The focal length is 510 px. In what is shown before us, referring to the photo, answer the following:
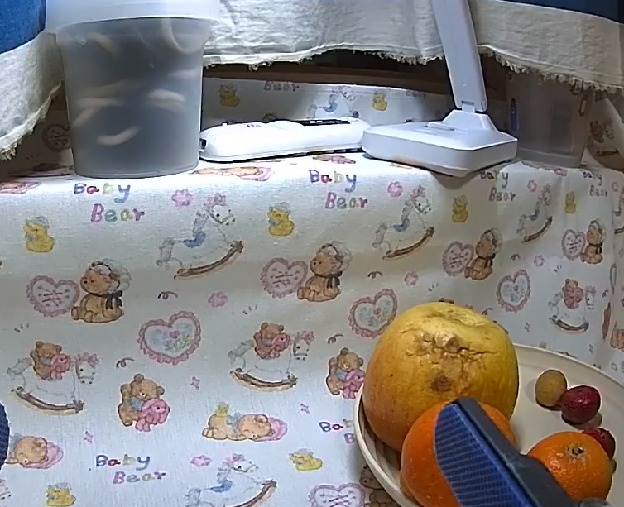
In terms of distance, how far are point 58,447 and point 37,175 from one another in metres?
0.158

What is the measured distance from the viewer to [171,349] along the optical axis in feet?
0.929

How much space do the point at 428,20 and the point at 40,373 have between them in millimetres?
362

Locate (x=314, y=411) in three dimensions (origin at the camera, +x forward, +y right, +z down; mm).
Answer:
(308, 4, 98)

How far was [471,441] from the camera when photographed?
0.309 ft

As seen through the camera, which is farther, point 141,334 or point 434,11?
point 434,11

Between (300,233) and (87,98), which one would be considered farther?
(300,233)

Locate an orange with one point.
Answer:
(429, 470)

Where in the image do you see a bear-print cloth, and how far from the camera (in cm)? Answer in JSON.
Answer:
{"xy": [137, 361], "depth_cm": 27.7}

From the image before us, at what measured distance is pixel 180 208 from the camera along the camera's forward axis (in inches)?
10.28

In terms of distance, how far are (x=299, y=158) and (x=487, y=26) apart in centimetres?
18.2

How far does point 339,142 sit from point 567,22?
19.9 cm

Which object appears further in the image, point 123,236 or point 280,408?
point 280,408

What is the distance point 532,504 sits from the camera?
0.071 m

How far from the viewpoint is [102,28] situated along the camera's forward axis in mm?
227

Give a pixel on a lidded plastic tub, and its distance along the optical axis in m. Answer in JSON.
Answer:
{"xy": [134, 78], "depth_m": 0.246}

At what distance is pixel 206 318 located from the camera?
288 millimetres

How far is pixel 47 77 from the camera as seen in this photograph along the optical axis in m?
0.250

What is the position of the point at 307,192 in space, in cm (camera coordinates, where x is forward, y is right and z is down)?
(29.1, -0.2, -3.5)

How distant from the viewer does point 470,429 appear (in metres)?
0.096
